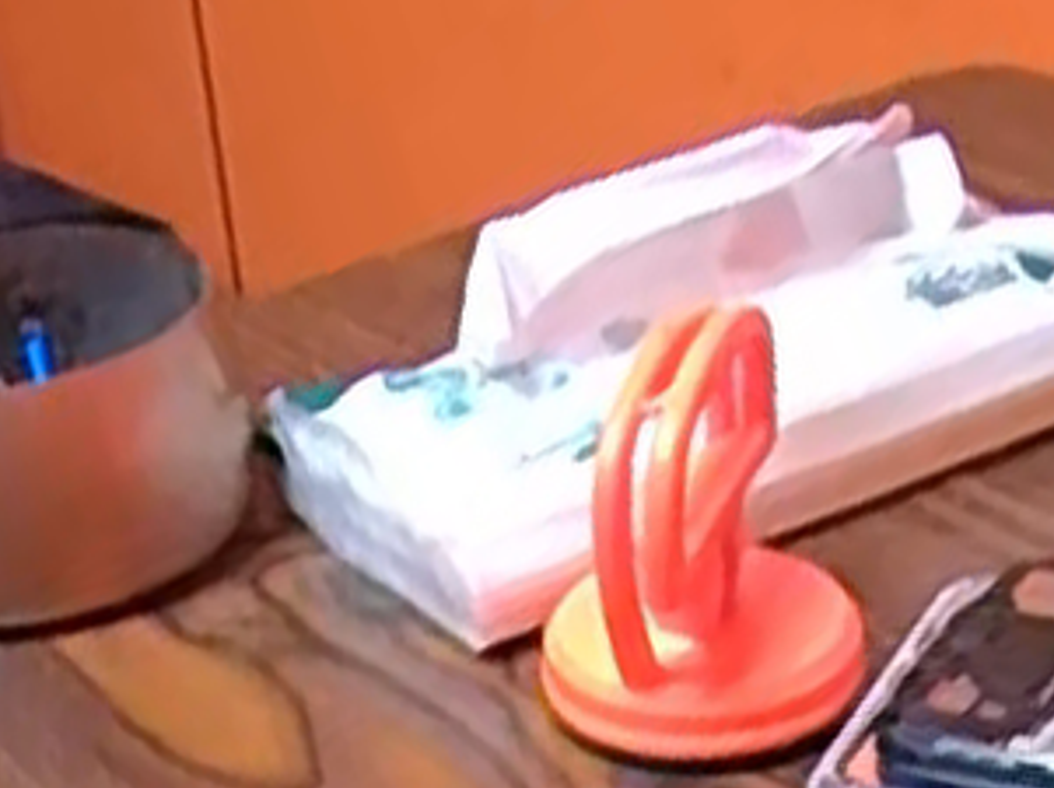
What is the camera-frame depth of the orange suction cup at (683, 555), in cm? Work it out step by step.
Opposite edges: (704, 307), (704, 764)
Real span across the line of sight ≈ 7.5 cm
Apparent span = 764 - 307 = 457 px
Focal length ≈ 2460 px
Distance from the camera = focal length * real span / apparent span = 2460 * 7.5 / 457 = 40.4 cm
